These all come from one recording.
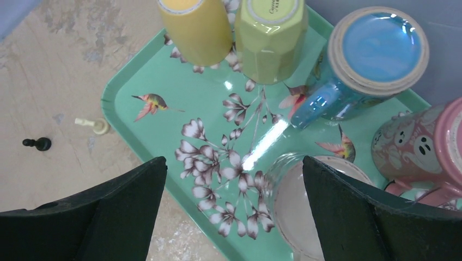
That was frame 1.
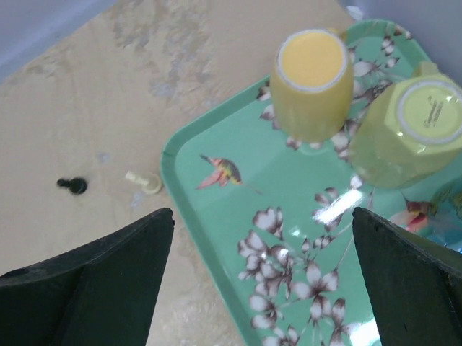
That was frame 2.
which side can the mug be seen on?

right

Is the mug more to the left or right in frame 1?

right

